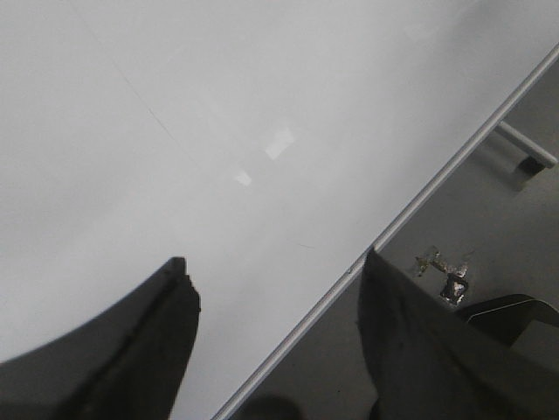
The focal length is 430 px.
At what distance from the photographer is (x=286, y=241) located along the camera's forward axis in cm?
35.5

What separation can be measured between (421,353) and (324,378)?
940 millimetres

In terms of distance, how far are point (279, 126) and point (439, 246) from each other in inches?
32.71

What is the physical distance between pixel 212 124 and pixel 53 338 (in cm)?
16.8

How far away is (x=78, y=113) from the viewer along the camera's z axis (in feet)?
0.766

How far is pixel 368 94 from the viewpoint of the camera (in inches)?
13.21

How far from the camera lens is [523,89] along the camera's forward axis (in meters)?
0.445

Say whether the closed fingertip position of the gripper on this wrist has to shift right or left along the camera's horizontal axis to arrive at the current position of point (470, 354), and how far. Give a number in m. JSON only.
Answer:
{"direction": "right", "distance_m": 0.031}

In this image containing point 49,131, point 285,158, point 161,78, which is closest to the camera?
point 49,131

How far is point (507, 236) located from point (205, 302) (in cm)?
92.3

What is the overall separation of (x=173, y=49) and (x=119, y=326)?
8.07 inches

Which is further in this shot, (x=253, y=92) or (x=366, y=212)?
(x=366, y=212)

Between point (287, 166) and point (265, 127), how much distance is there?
3.9 cm

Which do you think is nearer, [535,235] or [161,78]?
[161,78]

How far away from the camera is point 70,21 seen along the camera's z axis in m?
0.216

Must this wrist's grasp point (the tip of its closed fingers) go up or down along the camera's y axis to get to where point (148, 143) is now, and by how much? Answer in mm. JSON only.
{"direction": "up", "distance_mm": 63}

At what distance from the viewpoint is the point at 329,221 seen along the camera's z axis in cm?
37.3

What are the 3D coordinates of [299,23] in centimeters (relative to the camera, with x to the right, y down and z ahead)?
(1.3, -11.2, 28.7)

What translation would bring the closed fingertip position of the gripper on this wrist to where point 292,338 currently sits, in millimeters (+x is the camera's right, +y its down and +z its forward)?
(12, 103, 287)

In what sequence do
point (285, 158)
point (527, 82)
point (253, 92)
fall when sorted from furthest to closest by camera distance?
point (527, 82)
point (285, 158)
point (253, 92)

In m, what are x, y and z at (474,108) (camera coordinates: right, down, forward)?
(0.187, -0.081, 0.418)

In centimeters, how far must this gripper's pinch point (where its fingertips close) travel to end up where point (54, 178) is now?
17.9

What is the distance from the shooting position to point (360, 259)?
41.7 cm

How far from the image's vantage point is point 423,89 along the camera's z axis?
14.36 inches

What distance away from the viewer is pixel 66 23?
0.705 feet

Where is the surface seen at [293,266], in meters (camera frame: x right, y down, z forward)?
(0.012, 0.064, 0.371)

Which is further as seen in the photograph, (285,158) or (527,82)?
(527,82)
